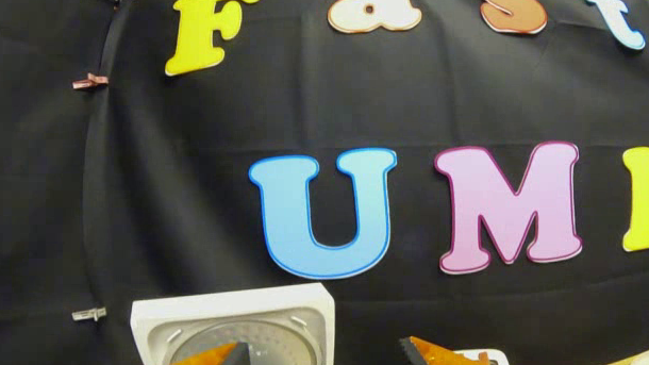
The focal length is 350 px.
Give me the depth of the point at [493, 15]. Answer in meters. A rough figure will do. Around 0.71m
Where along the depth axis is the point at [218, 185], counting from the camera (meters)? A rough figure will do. Around 0.79m
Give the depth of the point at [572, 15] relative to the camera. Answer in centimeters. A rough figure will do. Around 65cm
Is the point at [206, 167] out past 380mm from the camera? Yes
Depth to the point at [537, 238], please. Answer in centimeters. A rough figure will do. Around 65cm
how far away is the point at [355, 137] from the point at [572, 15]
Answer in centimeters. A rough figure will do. Around 76cm
